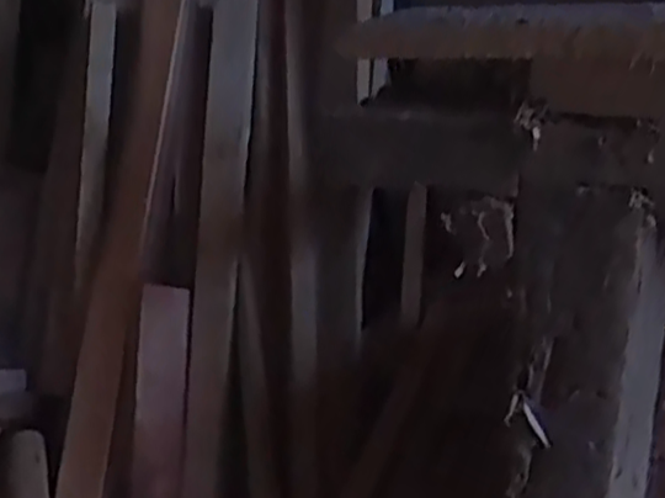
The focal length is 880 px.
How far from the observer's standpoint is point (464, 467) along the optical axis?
36.30 inches

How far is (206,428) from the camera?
1018mm

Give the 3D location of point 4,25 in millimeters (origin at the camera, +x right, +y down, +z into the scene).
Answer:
(-481, -327, 1277)

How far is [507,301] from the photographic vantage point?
0.601 meters

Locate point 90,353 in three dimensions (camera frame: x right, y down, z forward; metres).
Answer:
(-0.284, 0.122, 1.026)

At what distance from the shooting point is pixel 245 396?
1018 mm

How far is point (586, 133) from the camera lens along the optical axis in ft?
1.746

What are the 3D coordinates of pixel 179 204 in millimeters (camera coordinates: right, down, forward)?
(-187, -55, 1069)

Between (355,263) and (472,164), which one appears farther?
(355,263)

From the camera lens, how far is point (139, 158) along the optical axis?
3.488ft

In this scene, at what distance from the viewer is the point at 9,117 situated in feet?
4.203

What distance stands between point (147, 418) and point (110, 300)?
0.476 ft

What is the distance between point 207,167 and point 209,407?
287mm

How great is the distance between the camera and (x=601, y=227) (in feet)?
1.796

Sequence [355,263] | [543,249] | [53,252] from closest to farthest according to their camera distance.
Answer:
[543,249], [355,263], [53,252]

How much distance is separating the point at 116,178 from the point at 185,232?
11.0cm

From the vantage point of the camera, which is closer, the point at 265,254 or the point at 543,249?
the point at 543,249

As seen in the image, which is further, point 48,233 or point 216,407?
point 48,233

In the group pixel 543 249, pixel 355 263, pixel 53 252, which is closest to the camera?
pixel 543 249

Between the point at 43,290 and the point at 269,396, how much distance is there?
342 millimetres

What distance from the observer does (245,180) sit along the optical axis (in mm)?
1059

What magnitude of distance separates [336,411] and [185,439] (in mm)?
182

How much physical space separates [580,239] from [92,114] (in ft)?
2.347
